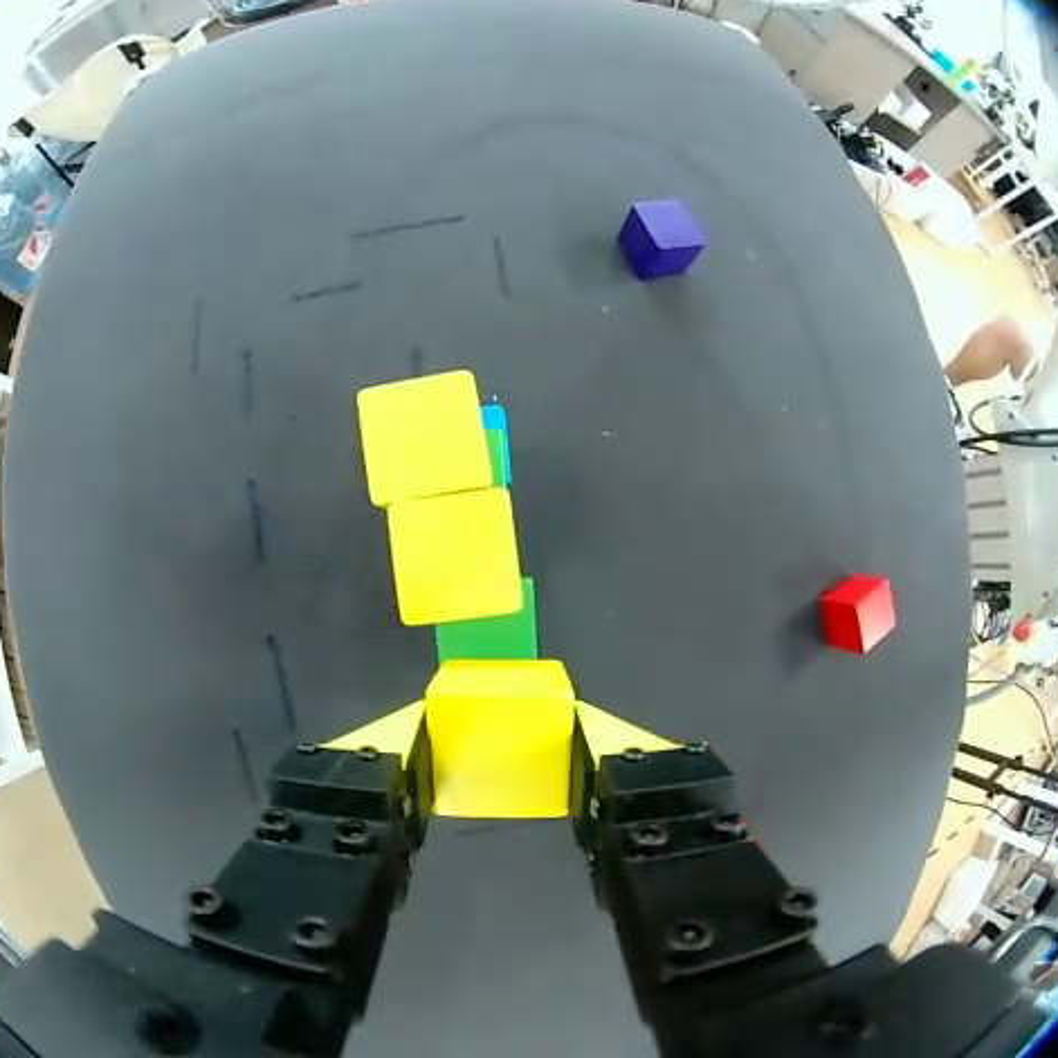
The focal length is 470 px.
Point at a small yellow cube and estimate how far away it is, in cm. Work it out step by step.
Location: (454, 542)
Opposite edges: (447, 497), (462, 619)
Apparent span = sqrt((462 - 447)^2 + (619 - 497)^2) = 123 px
True span ≈ 3.0 cm
Depth = focal length * true span / apparent span = 470 * 3.0 / 123 = 11.5 cm
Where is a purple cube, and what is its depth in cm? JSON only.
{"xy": [663, 236], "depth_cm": 18.3}
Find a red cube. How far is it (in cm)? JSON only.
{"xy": [859, 607], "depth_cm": 18.1}
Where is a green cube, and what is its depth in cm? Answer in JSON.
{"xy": [499, 636], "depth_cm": 14.2}
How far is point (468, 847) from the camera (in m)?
0.19
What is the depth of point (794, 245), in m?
0.22
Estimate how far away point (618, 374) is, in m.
0.21
